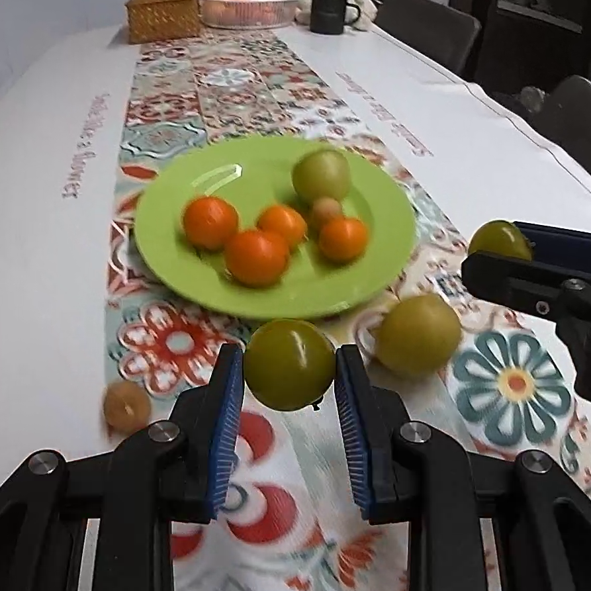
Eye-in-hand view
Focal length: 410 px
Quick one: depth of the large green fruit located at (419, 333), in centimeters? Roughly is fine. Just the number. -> 21
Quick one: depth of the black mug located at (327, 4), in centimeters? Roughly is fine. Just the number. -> 79
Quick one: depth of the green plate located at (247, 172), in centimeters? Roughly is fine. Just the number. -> 37
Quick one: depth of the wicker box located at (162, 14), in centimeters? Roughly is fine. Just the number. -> 73
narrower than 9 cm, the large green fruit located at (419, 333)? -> Yep
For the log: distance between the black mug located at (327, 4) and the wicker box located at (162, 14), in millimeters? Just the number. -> 366
